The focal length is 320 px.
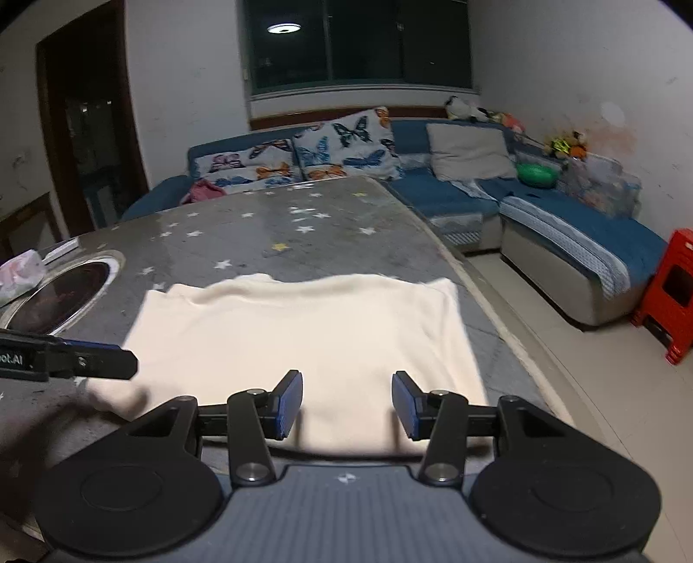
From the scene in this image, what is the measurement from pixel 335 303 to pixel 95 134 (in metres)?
4.193

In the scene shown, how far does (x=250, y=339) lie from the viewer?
0.224 metres

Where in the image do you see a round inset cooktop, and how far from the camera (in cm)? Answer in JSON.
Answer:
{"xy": [74, 290], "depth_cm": 37.9}

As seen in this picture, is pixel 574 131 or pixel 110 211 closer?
pixel 574 131

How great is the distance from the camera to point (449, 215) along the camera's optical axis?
1.494m

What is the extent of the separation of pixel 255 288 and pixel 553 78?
2.434m

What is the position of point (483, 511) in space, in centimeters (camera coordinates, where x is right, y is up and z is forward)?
(2.3, -3.5, 4.2)

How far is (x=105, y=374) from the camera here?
13.6cm

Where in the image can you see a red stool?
(671, 295)

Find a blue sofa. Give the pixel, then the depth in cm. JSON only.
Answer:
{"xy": [563, 225], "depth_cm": 115.1}

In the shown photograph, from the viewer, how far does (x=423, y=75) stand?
7.618 ft

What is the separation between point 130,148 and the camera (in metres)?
1.652

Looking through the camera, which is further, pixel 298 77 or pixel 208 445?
pixel 298 77

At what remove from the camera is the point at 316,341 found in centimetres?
21.9

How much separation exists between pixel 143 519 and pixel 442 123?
2282 mm

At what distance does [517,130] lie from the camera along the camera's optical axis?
1.935m

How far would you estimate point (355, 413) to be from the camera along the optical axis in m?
0.175

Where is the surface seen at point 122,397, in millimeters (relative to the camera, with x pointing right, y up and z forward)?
(-155, -67, 177)

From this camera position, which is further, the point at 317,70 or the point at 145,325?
the point at 317,70

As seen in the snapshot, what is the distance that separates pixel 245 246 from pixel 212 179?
1521 millimetres
